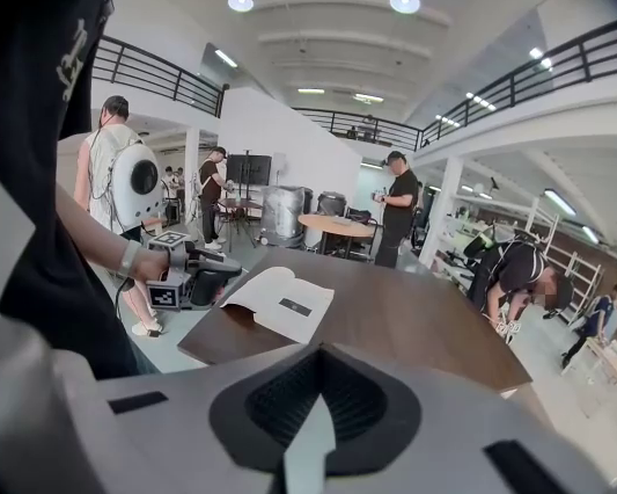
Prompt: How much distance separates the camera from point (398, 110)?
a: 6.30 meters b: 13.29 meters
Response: a

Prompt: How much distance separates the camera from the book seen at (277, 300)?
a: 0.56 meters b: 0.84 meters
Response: a

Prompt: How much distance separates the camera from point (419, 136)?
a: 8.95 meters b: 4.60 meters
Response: b

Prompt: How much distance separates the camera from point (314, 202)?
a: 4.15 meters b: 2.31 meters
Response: a

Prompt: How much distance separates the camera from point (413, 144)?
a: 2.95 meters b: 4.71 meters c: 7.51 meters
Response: b

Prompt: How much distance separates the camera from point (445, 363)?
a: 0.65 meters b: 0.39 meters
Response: b

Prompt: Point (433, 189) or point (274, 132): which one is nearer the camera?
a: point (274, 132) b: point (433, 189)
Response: a

